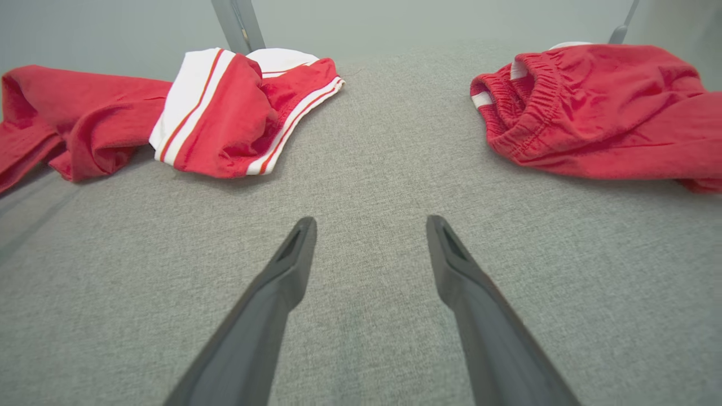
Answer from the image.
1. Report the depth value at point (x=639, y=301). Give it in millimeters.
137
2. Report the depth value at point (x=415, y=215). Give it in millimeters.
177
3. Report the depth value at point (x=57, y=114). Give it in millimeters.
219
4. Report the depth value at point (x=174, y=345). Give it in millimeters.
139
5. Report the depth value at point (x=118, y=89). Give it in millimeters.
236
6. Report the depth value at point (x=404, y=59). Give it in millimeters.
358
